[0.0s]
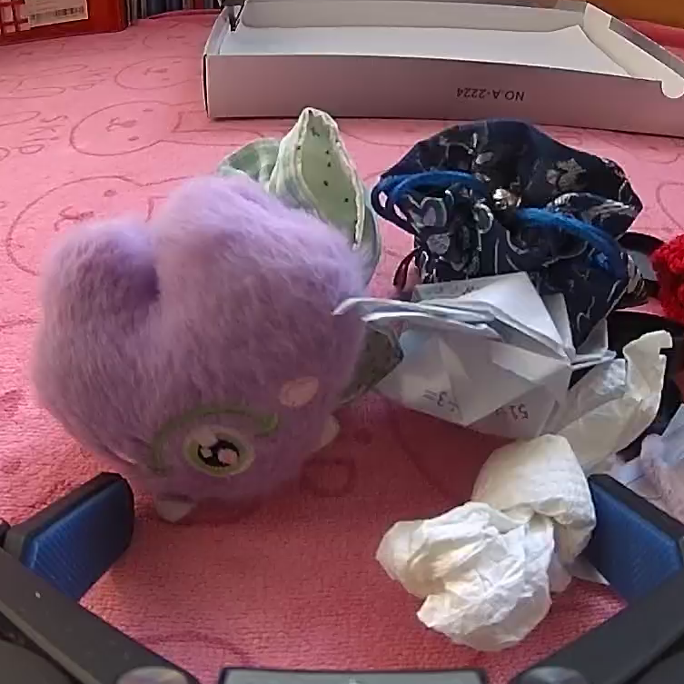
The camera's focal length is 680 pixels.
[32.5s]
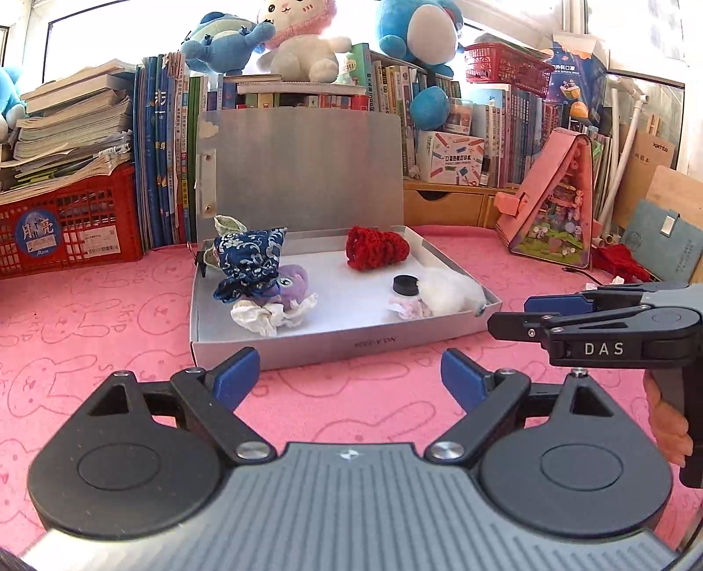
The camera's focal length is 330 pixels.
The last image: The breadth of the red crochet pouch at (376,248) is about five centimetres.
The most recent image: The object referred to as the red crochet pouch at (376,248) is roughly nine centimetres long.
